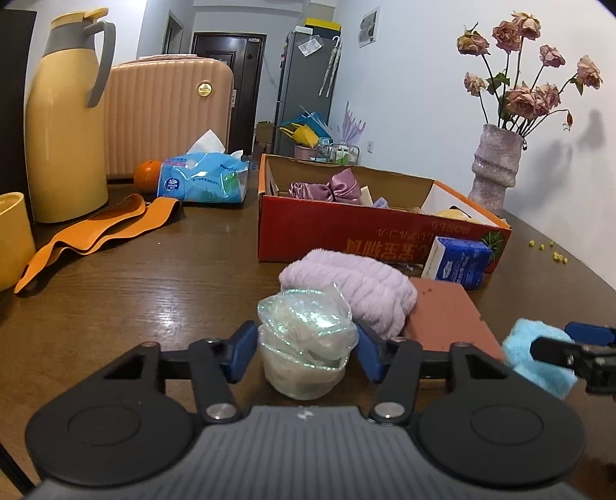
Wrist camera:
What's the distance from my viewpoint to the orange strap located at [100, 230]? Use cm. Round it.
27

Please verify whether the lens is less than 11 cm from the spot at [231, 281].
no

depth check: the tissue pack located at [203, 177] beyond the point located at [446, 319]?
yes

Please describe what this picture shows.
The picture shows a black gripper in front of a shiny, whitish wrapped object on a dark wooden table, with assorted household items behind it.

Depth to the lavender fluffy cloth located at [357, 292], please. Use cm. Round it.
18

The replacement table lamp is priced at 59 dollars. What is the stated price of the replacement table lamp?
59 dollars

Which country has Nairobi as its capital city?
Nairobi is the capital city of Kenya.

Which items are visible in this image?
Visible items include a yellow jug, a pink suitcase, a tissue pack, an orange strap, a red box, folded cloths and a vase of dried flowers.

